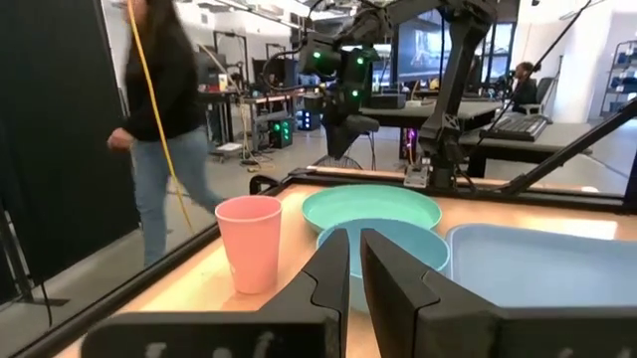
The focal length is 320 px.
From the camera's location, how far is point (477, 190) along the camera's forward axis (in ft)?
2.425

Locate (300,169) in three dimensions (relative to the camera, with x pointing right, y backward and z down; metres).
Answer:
(-0.062, -0.950, -0.038)

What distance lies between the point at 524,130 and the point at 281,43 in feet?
16.970

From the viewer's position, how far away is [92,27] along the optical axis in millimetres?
2380

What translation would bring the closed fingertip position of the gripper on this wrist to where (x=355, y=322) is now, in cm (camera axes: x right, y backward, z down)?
(3.1, -27.0, 14.7)

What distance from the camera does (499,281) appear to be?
0.441 m

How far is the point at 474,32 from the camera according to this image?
64.5 cm

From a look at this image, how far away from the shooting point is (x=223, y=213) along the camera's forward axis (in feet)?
1.361

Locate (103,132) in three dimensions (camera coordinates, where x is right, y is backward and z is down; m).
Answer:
(-1.711, -2.504, -0.390)

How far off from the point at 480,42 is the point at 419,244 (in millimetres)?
481

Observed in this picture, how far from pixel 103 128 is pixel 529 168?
111.19 inches

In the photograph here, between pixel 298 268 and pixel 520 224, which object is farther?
pixel 520 224

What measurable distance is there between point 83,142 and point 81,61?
0.588 m

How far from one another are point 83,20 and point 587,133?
3012mm

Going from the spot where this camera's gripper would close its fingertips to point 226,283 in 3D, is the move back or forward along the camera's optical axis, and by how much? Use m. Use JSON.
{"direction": "forward", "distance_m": 0.341}

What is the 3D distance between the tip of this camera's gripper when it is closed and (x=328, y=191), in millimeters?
620

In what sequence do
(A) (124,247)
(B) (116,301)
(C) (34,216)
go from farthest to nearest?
1. (A) (124,247)
2. (C) (34,216)
3. (B) (116,301)

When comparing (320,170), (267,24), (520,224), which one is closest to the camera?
(520,224)

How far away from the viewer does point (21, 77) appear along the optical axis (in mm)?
1940

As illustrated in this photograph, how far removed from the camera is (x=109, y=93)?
254.7 cm

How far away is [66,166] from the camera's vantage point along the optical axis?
2238 mm

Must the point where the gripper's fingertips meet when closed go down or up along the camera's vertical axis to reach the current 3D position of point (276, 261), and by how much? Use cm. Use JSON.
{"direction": "down", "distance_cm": 8.8}

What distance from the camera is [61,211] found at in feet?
7.273

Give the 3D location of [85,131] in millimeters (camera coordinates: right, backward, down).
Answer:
(-1743, -2355, -374)

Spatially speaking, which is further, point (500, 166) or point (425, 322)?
point (500, 166)

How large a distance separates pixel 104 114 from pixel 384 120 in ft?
7.593

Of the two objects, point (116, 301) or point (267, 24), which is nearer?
point (116, 301)
